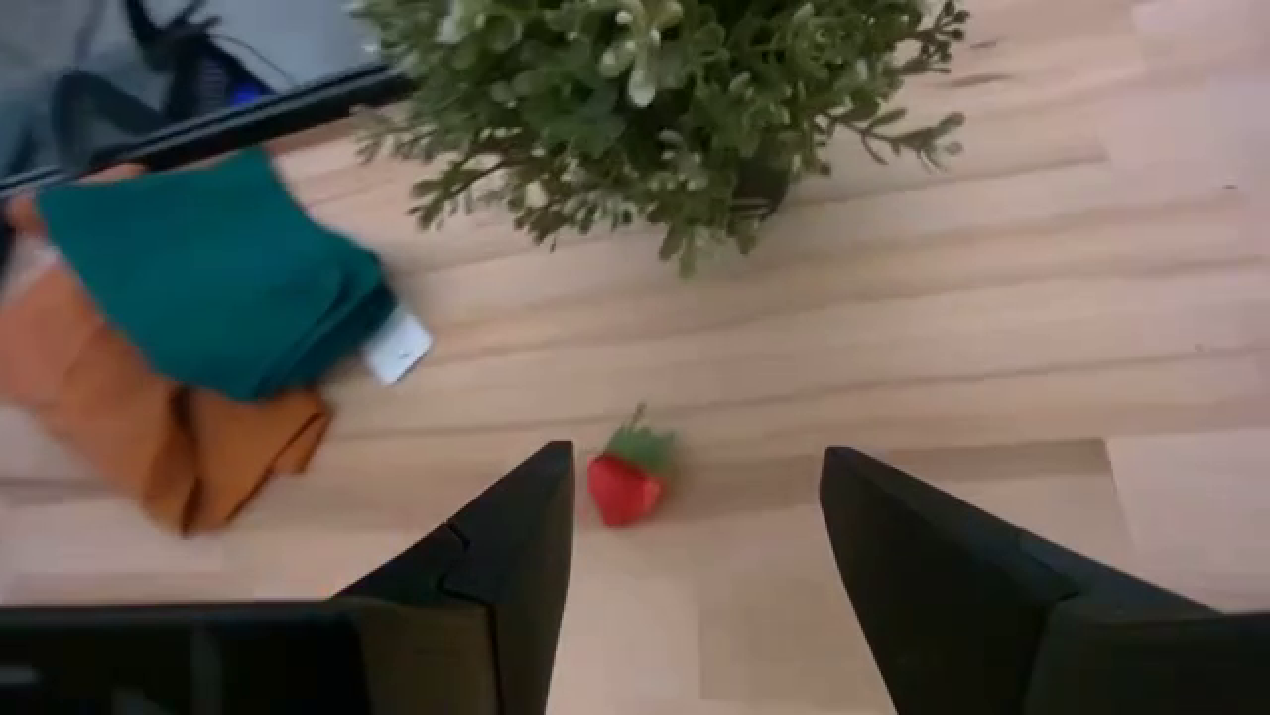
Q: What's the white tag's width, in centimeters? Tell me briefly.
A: 3.9 centimeters or so.
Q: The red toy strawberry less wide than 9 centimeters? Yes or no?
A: Yes.
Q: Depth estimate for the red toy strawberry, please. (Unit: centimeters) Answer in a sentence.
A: I'd estimate 26.2 centimeters.
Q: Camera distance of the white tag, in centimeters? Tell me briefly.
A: 35.6 centimeters.
